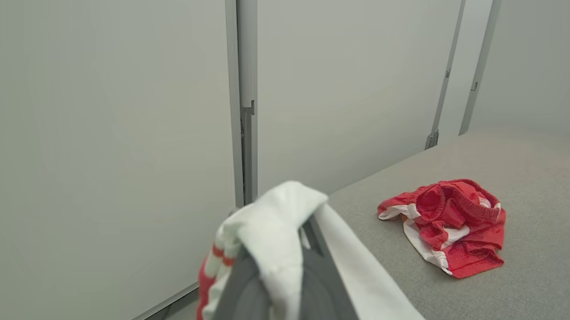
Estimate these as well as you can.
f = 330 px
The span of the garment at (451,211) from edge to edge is 13.8 centimetres.
